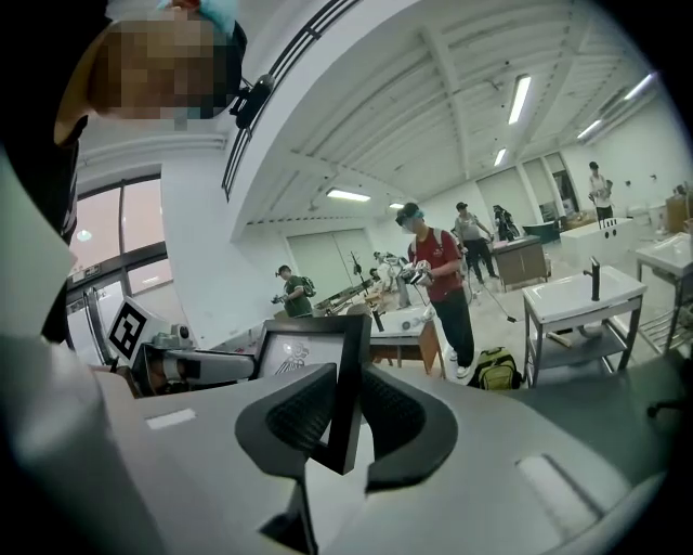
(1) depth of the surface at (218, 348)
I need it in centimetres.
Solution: 197
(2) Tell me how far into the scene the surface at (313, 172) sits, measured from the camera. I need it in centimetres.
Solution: 204
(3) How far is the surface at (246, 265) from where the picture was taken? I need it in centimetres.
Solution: 295
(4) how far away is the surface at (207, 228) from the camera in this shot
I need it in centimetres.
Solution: 246
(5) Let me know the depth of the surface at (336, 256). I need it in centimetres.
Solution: 493
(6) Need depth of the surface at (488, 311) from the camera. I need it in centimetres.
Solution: 194
